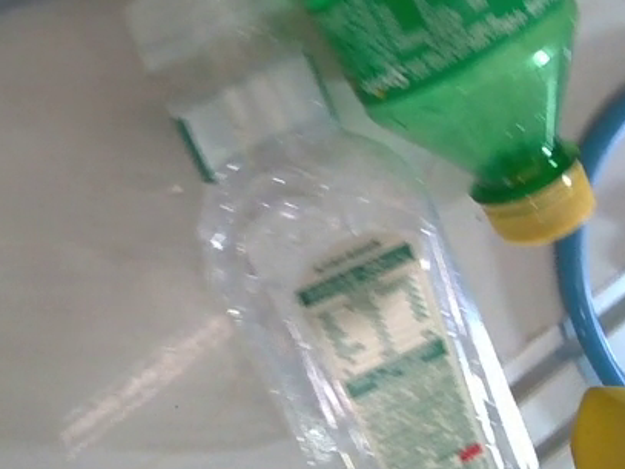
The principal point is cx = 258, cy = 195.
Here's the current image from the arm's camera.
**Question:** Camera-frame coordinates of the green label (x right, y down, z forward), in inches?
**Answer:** 1.2, 1.8, 5.7

